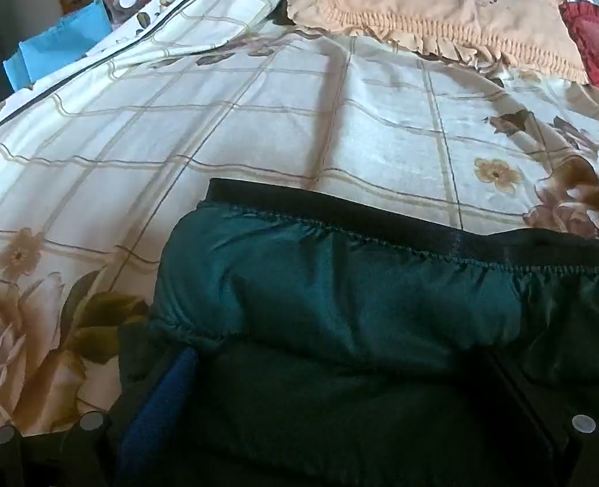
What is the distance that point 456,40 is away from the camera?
0.56m

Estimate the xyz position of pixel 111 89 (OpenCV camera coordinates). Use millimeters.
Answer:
(-254, -204, 395)

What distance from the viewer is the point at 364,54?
440mm

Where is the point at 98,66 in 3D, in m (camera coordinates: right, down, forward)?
(-0.291, -0.250, 0.401)

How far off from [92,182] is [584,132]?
532 mm

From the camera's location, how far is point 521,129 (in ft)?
0.95

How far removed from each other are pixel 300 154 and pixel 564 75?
0.66m

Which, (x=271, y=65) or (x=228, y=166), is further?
(x=271, y=65)

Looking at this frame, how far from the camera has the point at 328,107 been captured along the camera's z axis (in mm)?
316

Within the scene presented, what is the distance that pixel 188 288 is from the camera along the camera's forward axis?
11.8cm

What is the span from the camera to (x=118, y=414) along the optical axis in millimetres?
72

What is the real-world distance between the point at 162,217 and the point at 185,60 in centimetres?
32.0

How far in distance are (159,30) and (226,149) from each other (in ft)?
1.53

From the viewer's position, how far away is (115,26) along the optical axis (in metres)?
0.61

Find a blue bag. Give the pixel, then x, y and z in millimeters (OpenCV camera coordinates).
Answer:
(63, 46), at (-519, -422, 553)

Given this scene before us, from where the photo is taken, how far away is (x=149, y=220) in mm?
230

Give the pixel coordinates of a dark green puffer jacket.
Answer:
(398,329)

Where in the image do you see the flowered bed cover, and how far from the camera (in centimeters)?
[225,121], 31.0 centimeters

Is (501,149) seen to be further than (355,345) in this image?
Yes

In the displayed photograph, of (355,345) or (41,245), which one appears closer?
(355,345)

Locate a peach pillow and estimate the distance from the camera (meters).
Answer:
[433,11], 0.555 meters
